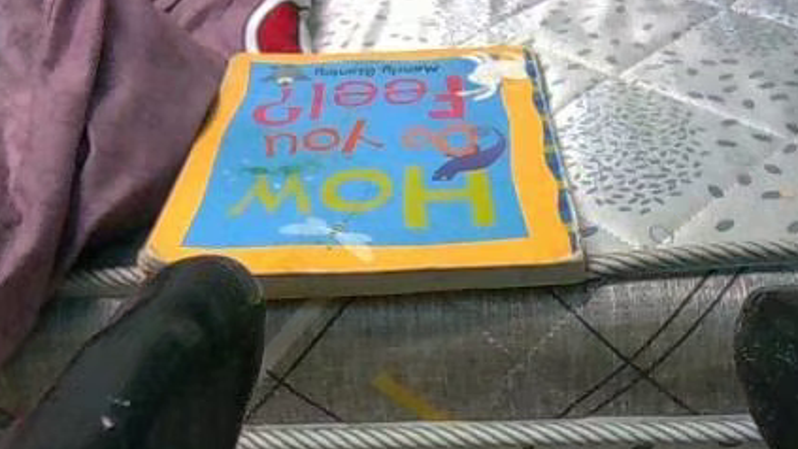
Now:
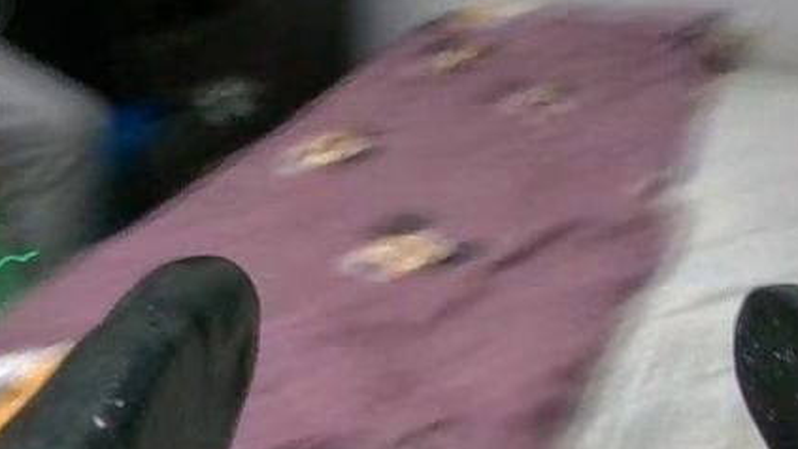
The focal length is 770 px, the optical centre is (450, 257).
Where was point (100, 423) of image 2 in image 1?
on the gripper
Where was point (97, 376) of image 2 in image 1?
on the gripper
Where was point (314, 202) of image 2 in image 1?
out of view
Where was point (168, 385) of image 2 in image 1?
on the gripper
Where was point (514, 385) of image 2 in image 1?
out of view
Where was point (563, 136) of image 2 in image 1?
out of view
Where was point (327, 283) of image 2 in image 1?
out of view
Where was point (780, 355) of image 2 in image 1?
on the gripper
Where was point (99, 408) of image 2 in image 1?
on the gripper
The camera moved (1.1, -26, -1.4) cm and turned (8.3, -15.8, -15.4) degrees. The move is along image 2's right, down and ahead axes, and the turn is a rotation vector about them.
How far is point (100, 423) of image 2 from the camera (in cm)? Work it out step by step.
Same point in image 1: it moves with the camera, so can't triangulate
Depth by eye ≈ 6.3 cm
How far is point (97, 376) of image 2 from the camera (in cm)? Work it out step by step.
Same point in image 1: it moves with the camera, so can't triangulate
Depth by eye ≈ 6.8 cm
